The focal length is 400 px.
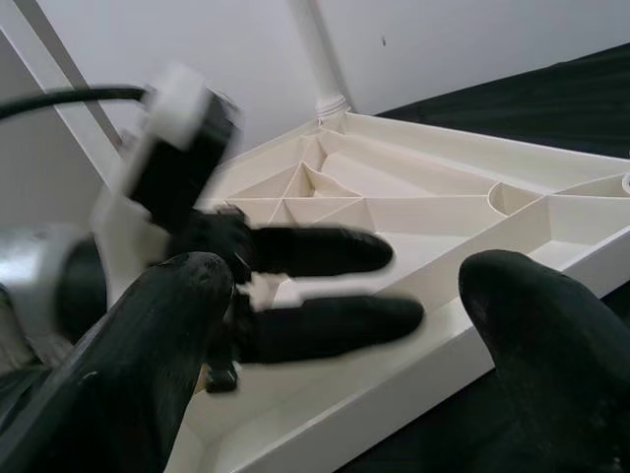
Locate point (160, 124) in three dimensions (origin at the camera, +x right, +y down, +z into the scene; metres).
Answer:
(-0.048, -0.033, 0.121)

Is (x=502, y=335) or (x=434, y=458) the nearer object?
(x=502, y=335)

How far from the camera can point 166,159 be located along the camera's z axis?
0.416 feet

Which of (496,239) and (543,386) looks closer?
(543,386)

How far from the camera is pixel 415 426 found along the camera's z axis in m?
0.176

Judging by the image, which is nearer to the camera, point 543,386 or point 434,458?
point 543,386

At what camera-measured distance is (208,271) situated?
0.087m

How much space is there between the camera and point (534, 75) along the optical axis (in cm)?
55.7

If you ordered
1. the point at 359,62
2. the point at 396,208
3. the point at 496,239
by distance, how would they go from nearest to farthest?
the point at 496,239, the point at 396,208, the point at 359,62

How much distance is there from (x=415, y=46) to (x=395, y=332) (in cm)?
54.6

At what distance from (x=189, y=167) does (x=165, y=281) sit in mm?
63

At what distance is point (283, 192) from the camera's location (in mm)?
429

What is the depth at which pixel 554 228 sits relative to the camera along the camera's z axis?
22.8 cm

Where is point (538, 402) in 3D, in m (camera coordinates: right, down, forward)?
(0.041, 0.032, 0.073)

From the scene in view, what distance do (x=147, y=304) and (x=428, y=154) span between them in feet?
1.178

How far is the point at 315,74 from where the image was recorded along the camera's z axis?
2.016ft

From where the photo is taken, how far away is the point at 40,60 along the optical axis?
469 millimetres

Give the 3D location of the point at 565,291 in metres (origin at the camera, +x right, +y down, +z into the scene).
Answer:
(0.044, 0.011, 0.070)

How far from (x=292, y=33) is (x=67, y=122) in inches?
13.50

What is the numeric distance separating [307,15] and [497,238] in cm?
50.5

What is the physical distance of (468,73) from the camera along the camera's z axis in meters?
0.594

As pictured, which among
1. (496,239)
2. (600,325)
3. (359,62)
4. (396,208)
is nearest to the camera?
(600,325)
